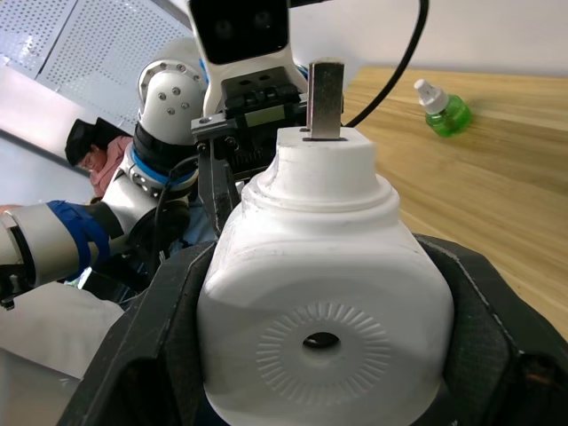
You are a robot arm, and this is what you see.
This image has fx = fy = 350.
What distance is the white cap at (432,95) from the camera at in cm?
40.2 cm
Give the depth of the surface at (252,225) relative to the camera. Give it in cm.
7.6 cm
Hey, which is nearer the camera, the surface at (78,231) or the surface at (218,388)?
the surface at (218,388)
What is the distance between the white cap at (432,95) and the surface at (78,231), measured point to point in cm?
39.4 cm
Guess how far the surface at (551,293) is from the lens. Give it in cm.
27.8 cm
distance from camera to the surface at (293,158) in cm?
7.1 cm
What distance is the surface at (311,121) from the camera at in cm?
7.8 cm
